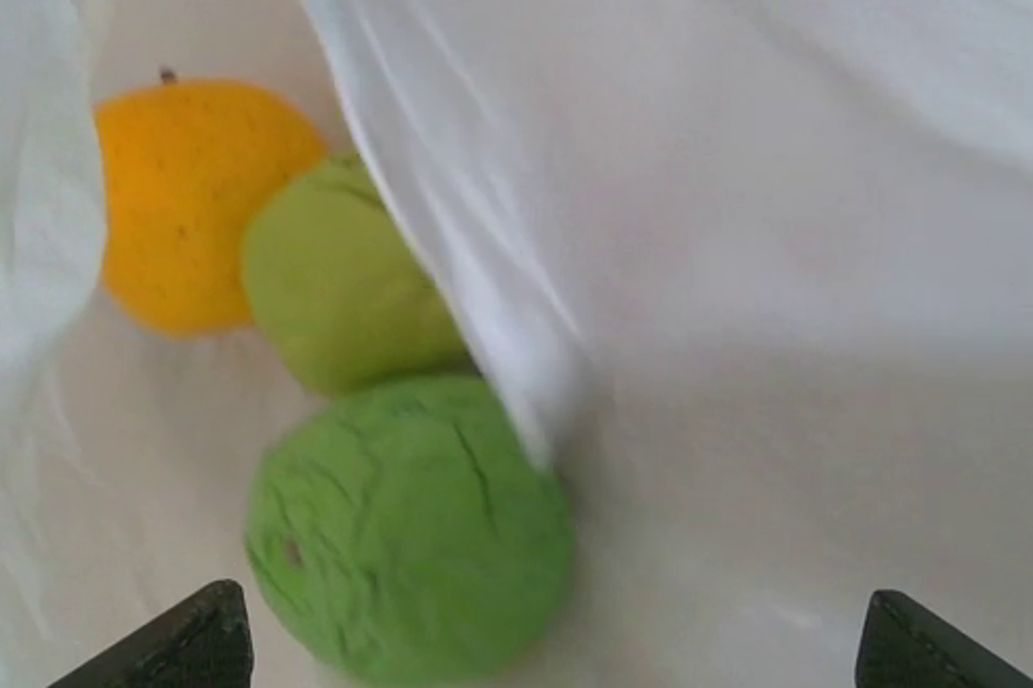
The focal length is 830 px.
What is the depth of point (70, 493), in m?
0.31
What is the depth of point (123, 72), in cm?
37.8
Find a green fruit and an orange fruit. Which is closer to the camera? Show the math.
Green fruit: pixel (411, 543), depth ≈ 15.9 cm
Orange fruit: pixel (196, 150), depth ≈ 21.1 cm
Comparison: 15.9 < 21.1
Closer: green fruit
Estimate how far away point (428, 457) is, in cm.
16.6
